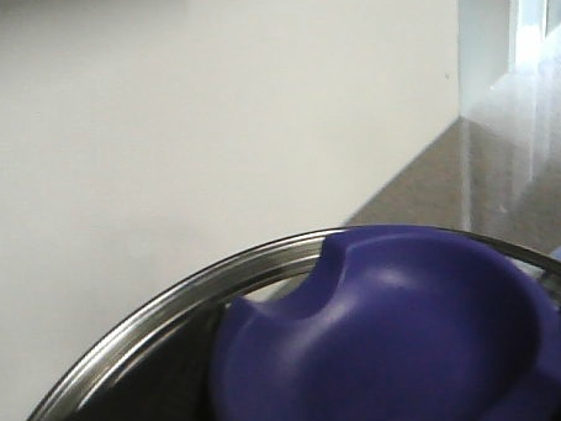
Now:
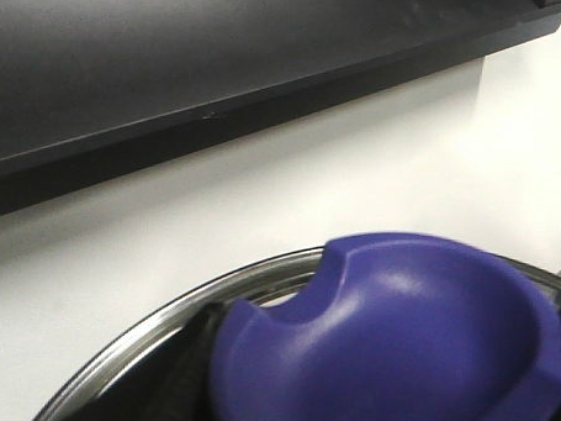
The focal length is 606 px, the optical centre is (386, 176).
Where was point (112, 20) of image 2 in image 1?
out of view
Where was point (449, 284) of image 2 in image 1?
moved
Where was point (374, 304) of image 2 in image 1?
moved
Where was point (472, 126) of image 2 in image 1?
[192, 28]
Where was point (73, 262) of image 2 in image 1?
out of view
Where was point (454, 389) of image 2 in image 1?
moved
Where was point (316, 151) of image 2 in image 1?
out of view
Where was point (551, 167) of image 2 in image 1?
[329, 86]
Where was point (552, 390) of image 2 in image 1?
on the gripper
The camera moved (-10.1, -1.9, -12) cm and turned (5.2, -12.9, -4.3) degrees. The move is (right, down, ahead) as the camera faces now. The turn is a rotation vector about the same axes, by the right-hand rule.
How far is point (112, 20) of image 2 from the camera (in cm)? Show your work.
In image 1: out of view, so can't triangulate
Depth by eye: about 25.8 cm
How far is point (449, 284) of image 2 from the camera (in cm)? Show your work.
In image 1: it moved, so can't triangulate
Depth by eye: about 11.3 cm
